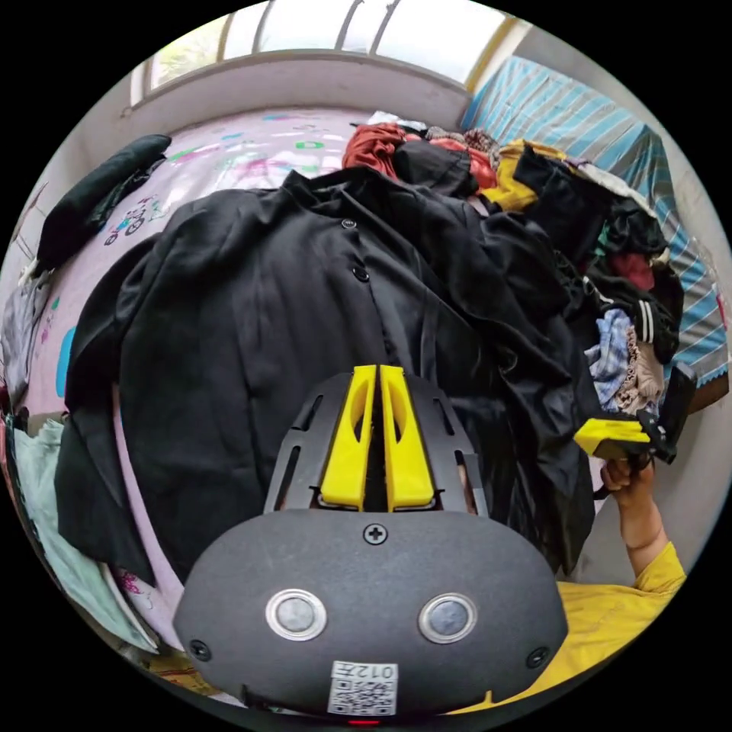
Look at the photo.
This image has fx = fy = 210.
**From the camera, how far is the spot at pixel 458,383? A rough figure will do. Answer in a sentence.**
The spot at pixel 458,383 has a depth from the camera of 0.25 metres.

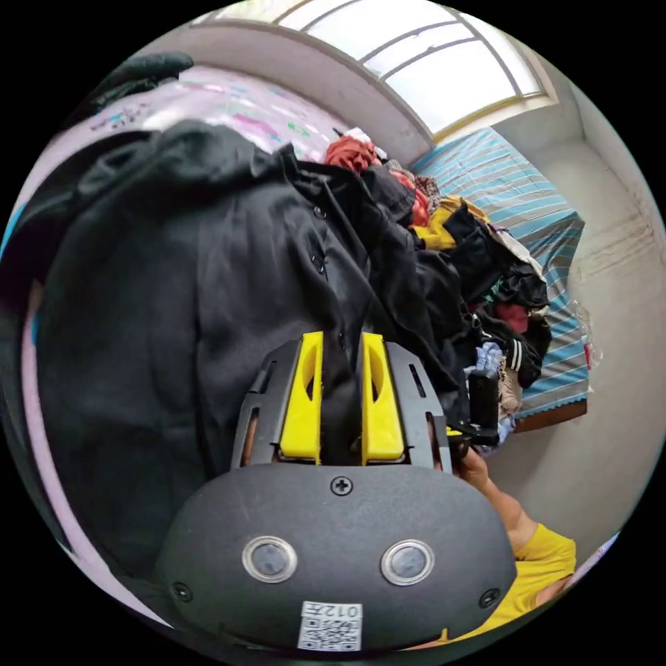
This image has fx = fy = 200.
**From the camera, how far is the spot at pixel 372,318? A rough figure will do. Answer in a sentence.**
The spot at pixel 372,318 has a depth from the camera of 0.28 metres.

